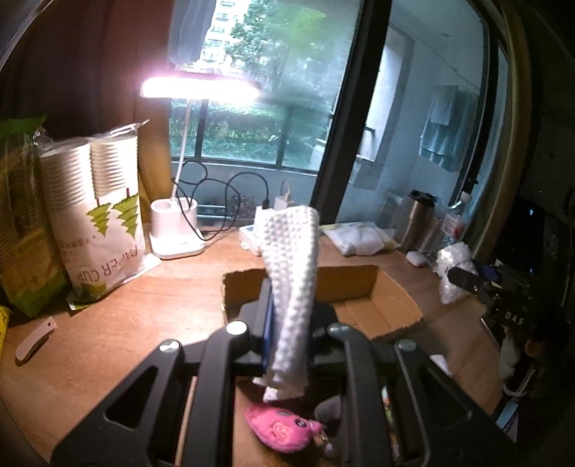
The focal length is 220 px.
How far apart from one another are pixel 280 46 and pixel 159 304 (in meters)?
0.61

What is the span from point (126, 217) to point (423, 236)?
68.9cm

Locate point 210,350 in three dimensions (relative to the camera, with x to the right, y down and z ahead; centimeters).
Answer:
(-2.5, 4.0, 6.3)

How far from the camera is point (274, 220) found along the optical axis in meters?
0.12

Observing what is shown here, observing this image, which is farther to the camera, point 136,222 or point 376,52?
point 376,52

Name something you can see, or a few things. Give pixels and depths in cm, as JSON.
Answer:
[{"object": "cardboard box", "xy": [363, 309], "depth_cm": 34.2}, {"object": "white dimpled cloth", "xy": [293, 273], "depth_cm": 10.3}]

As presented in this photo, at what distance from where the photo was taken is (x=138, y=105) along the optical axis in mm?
258

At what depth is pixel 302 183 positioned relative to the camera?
64.8 cm

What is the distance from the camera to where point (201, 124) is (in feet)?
1.49

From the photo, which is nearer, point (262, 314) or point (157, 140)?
point (262, 314)

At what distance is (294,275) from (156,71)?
1.240 ft

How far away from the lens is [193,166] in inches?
19.01

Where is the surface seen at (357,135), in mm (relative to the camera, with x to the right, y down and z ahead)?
(198, -266, 545)

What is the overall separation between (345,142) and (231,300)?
1.600 feet

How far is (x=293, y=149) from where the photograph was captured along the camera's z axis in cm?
57.9

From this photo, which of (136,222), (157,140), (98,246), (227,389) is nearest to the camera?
(227,389)

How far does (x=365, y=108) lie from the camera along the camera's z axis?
505 millimetres

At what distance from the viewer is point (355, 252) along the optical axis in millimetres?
491
